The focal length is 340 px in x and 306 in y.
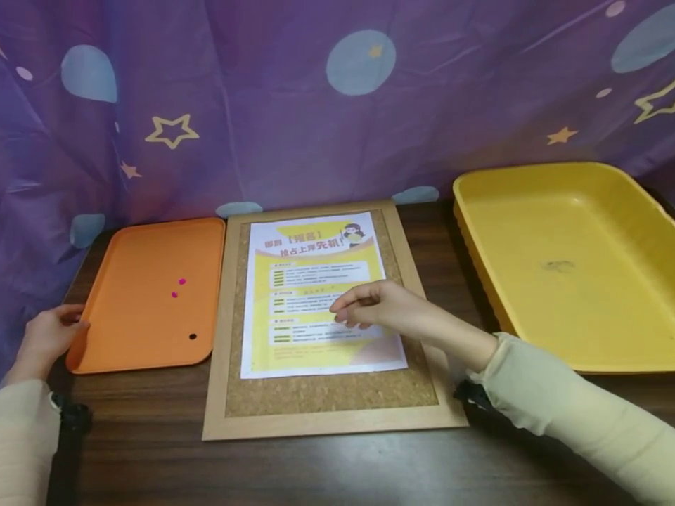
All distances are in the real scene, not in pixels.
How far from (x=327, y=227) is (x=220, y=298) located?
22.3 centimetres

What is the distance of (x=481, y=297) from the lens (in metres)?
0.512

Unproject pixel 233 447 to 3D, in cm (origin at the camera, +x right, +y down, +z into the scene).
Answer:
(-12.2, 25.3, 39.0)

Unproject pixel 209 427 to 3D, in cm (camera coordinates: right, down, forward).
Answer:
(-15.0, 22.7, 38.8)

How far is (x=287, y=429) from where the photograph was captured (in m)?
0.392

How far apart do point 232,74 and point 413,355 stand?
42.8 cm

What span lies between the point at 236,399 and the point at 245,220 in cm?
33.6

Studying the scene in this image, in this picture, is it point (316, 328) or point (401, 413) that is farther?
point (316, 328)

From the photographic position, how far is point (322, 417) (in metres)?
0.394

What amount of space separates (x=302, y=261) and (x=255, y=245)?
91 mm

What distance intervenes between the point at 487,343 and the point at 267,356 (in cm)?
26.1

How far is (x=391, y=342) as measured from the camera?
0.457m

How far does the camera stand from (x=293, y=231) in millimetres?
592

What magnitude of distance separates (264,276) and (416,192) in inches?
12.07

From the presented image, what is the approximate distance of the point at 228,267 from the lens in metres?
0.543

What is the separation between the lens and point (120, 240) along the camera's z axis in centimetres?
58.4

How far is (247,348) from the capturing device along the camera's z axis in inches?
17.91

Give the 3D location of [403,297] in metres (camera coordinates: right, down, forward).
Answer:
(0.066, 0.051, 0.365)

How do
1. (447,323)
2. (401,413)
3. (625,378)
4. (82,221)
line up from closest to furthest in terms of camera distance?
1. (447,323)
2. (401,413)
3. (625,378)
4. (82,221)

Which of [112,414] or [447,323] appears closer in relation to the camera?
[447,323]

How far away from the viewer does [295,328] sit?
47.3 centimetres

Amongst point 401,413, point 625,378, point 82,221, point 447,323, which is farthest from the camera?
point 82,221

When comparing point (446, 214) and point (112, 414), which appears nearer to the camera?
point (112, 414)
